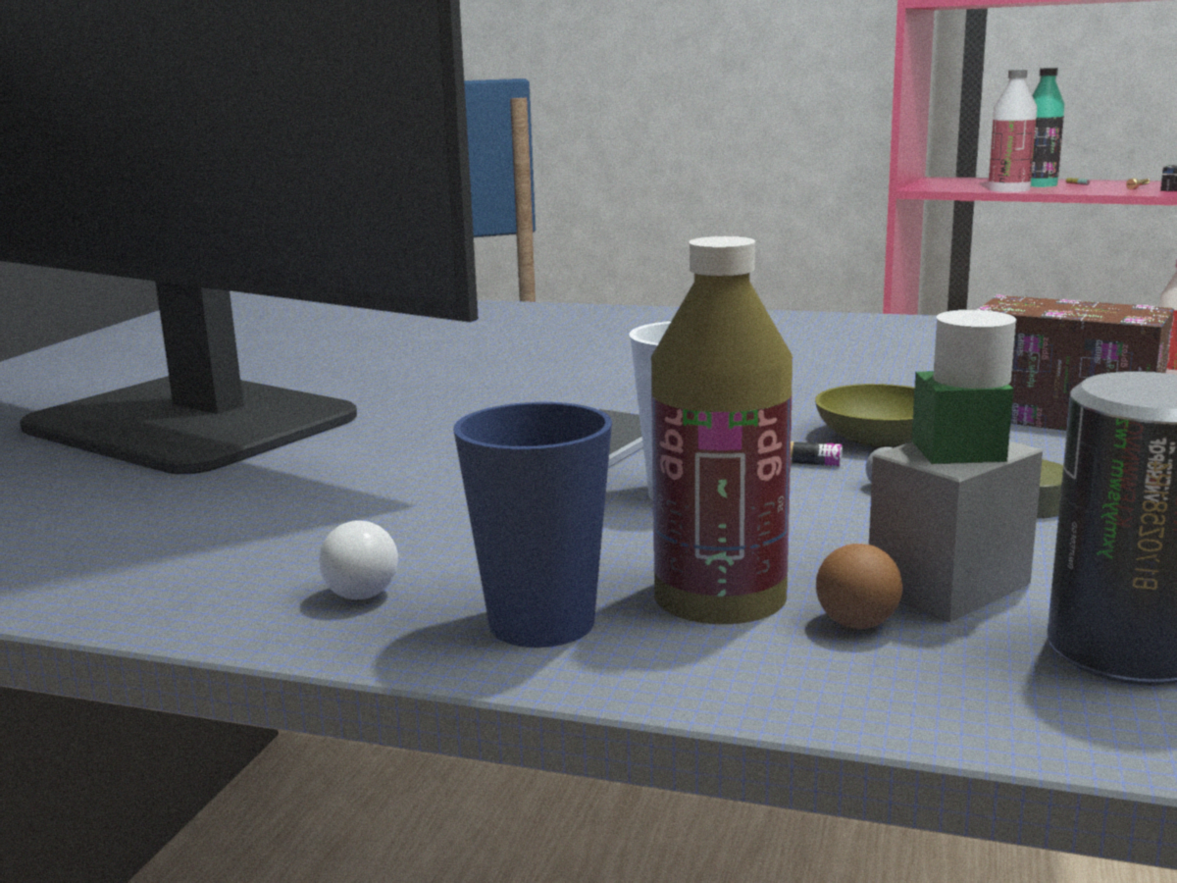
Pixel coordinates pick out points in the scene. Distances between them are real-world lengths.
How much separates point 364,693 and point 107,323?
0.887 m

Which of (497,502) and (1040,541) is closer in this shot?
(497,502)

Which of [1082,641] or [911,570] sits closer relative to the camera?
[1082,641]

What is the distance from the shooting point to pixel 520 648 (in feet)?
1.828

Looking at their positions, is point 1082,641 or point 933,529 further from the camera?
point 933,529

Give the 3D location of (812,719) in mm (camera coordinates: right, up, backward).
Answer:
(92, -114, -490)

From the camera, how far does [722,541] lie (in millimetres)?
560

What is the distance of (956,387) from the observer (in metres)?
0.561

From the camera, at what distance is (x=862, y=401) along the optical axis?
87.0 centimetres

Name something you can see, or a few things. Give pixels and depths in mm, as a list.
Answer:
- block (955, 526): 552 mm
- monitor (233, 189): 814 mm

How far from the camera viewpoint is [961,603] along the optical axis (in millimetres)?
570

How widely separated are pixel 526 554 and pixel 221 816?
1118mm

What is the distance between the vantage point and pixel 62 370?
1099mm

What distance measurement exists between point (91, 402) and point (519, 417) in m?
0.517

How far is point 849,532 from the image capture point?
67.8 cm

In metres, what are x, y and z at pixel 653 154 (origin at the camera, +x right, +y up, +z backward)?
(0.210, 0.924, -3.860)

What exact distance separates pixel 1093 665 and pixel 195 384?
0.669 m

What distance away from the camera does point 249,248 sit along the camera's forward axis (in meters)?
0.821
